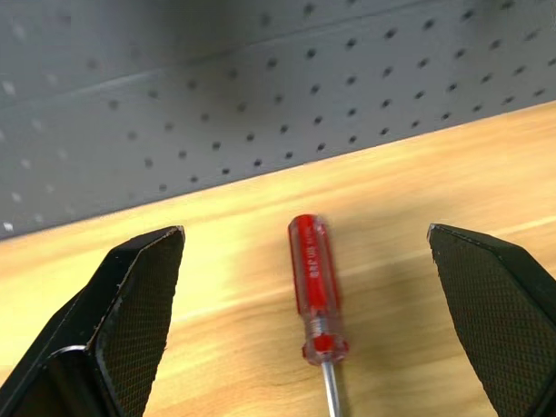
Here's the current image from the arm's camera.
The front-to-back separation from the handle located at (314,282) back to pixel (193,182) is 9.0 cm.
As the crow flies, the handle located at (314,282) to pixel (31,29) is 19.9 cm.
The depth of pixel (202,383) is 18.2 cm.
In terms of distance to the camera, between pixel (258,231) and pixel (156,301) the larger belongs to pixel (258,231).
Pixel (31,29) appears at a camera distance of 18.2 cm.
